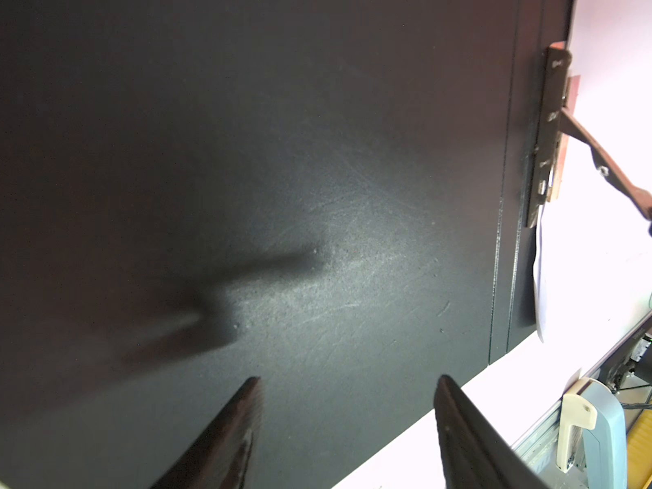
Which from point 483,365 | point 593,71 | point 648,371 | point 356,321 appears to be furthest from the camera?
point 648,371

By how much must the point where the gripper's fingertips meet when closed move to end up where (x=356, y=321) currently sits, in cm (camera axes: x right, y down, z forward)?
(1.0, -1.4, 4.0)

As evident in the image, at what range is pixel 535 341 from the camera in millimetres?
239

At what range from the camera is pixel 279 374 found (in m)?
0.125

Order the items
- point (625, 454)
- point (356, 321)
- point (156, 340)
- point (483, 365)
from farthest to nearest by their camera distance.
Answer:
1. point (625, 454)
2. point (483, 365)
3. point (356, 321)
4. point (156, 340)

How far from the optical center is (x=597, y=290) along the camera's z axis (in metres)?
0.272

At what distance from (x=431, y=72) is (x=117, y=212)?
0.122 m

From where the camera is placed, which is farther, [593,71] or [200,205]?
[593,71]

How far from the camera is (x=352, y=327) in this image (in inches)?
5.30

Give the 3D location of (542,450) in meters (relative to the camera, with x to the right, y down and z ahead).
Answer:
(0.293, 0.259, 0.350)

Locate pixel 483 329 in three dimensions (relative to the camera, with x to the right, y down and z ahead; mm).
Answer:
(114, 57, 189)

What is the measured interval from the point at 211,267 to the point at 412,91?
10.0 cm

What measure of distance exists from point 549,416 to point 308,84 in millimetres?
456

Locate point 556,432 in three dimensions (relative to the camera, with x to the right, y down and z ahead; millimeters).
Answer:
(319, 244, 358)

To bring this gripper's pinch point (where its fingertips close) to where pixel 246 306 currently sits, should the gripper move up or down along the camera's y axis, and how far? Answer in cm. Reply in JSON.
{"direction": "up", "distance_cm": 2.7}

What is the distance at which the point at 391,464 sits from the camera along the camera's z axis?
0.194 metres

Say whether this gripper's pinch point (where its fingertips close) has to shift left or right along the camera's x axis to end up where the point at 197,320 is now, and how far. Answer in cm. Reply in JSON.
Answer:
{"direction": "left", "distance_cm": 5.1}

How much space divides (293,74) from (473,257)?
136 millimetres

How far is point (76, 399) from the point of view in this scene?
94mm

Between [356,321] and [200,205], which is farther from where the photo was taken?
[356,321]

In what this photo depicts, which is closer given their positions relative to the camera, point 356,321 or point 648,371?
point 356,321

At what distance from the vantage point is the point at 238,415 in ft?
0.255

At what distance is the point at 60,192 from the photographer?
7.6 cm

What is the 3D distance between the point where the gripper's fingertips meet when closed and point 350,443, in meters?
0.092

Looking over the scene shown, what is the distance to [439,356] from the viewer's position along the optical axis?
177 mm

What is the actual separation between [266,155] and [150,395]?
9.0cm

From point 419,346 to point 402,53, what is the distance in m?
0.143
